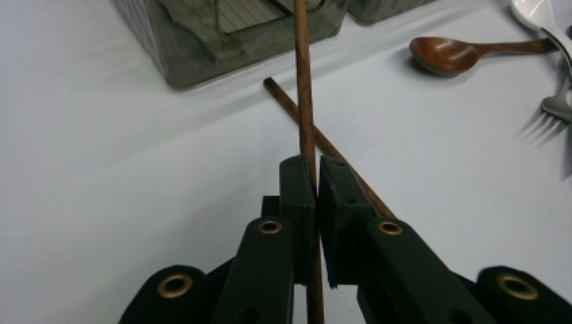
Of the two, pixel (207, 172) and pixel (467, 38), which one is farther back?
pixel (467, 38)
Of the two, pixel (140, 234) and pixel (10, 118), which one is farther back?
pixel (10, 118)
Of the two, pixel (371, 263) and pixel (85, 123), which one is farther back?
pixel (85, 123)
